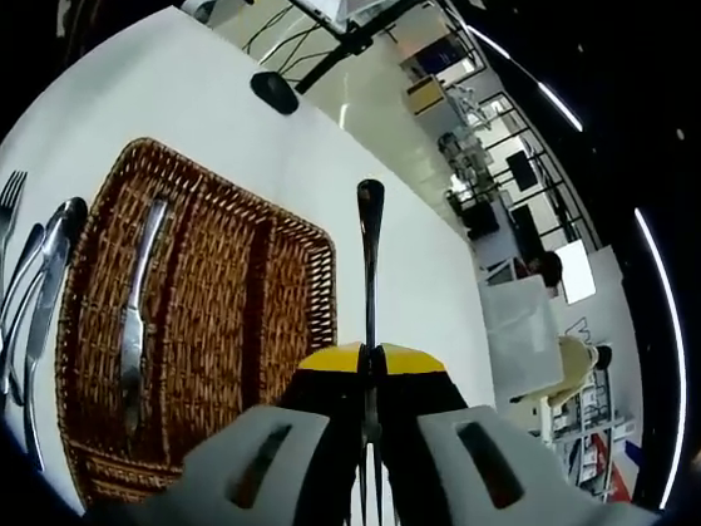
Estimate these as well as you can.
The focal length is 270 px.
camera depth of the spot at (236,403)	20.6 cm
the spot at (282,114) depth (from camera)	39.4 cm
range to the spot at (255,129)	33.6 cm
depth reading for the spot at (511,191)	426.9 cm
distance from the spot at (255,129) to the spot at (280,151)	5.2 cm
